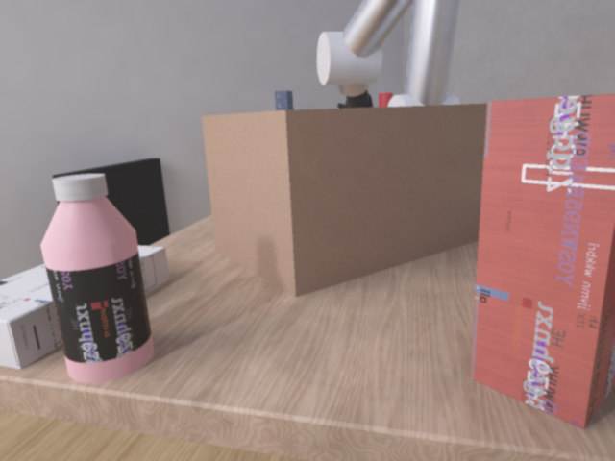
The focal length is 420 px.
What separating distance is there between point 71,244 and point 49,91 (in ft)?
7.66

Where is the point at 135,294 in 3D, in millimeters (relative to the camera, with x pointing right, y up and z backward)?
(-116, -43, -287)

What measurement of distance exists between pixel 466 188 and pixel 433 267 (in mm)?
118

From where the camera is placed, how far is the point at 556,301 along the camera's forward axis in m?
0.22

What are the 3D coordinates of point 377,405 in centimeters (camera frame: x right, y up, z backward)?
(4.0, -10.2, -24.7)

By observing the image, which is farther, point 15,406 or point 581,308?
point 15,406

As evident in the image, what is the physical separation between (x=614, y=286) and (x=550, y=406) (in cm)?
7.4

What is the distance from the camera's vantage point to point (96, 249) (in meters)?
0.26

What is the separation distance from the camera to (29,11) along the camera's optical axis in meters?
2.04

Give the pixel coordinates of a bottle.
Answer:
[96, 282]

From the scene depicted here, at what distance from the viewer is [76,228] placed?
26.0 centimetres

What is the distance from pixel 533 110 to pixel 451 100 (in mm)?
605

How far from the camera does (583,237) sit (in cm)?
20.2

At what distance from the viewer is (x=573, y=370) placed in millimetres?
218

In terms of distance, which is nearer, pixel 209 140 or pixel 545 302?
pixel 545 302

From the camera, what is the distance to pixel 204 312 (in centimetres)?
37.7

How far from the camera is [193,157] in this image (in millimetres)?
2723

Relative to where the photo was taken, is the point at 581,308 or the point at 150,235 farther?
the point at 150,235
